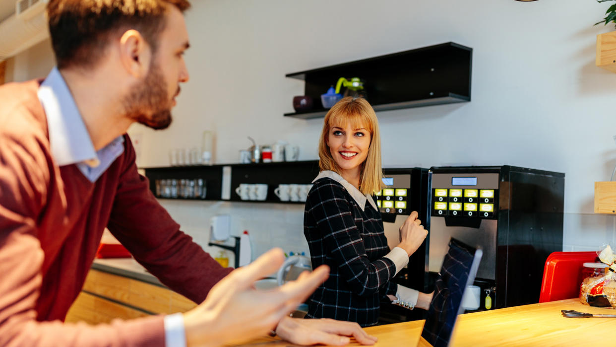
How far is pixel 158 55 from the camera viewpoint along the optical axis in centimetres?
86

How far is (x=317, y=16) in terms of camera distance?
11.9 feet

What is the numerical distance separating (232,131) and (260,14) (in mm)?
931

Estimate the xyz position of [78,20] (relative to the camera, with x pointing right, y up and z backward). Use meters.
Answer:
(-0.35, 0.24, -0.83)

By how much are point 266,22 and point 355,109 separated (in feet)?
7.69

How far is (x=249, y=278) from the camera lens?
0.68 meters

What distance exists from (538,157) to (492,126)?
0.93ft

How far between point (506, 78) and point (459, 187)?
74cm

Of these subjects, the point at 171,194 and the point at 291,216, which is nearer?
the point at 291,216

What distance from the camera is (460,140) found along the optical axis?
2.81m

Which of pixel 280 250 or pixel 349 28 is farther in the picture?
pixel 349 28

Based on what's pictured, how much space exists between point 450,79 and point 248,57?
6.01 feet

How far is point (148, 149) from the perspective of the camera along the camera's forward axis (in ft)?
17.1

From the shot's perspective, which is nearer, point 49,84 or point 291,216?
point 49,84

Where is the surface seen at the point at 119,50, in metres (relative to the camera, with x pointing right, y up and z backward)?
(-0.29, 0.19, -0.82)

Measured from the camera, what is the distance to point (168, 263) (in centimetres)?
117

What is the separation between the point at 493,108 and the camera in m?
2.70

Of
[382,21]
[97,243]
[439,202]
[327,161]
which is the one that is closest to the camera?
[97,243]

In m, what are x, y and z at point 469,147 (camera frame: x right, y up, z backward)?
(0.84, 0.13, -2.78)

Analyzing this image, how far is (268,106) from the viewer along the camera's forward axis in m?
3.95

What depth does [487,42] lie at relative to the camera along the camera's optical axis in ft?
8.97

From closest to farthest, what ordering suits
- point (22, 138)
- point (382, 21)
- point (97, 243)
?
point (22, 138)
point (97, 243)
point (382, 21)

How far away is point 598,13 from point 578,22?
9 centimetres
